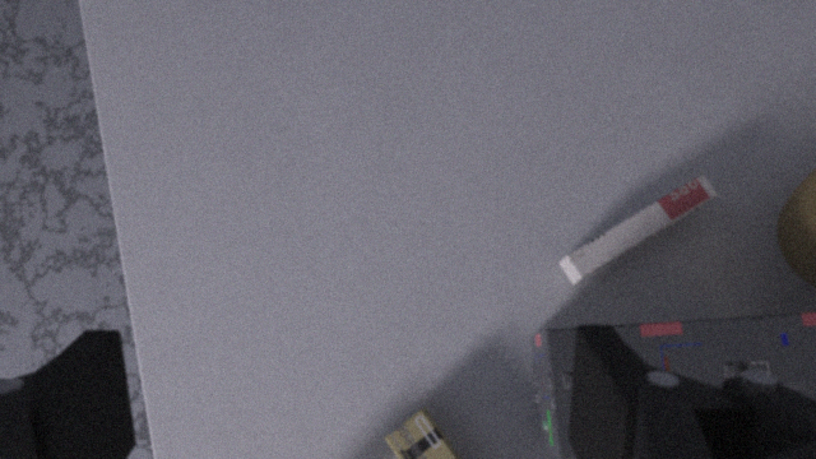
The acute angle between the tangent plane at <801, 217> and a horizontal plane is 84°.
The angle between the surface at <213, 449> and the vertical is 90°.
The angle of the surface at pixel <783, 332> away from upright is 90°.
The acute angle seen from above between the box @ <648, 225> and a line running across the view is 30°.
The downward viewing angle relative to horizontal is 76°.
